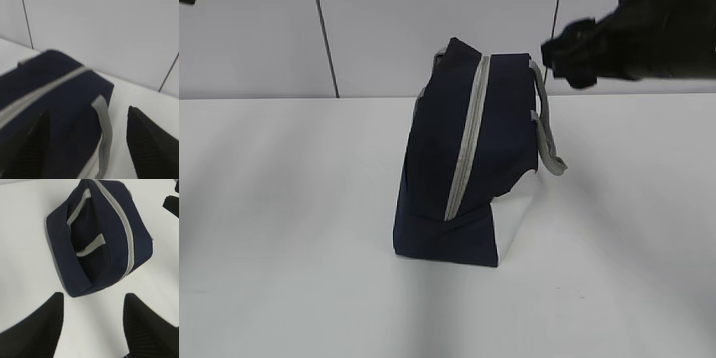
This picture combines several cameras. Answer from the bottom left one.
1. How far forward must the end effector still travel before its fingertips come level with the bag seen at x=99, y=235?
about 22.5 cm
